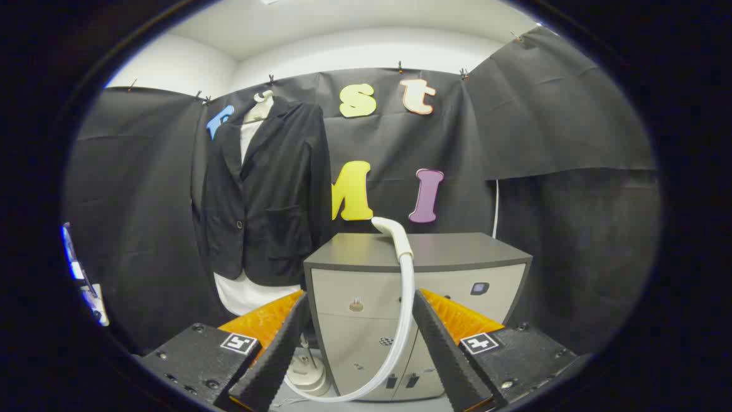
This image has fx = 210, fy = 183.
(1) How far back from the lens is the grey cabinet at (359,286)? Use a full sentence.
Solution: Measured from the camera, the grey cabinet at (359,286) is 40.8 cm away.
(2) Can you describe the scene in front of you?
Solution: A dark blazer over a white garment hangs against a black fabric backdrop decorated with colorful letters. Beside it is a grey cabinet with light fronts, and a white nozzle on a flexible hose rests at its top edge. Two gripper fingers with orange parts reach in from the bottom of the view.
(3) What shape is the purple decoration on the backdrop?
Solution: The capital letter I
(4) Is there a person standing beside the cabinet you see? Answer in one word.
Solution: No
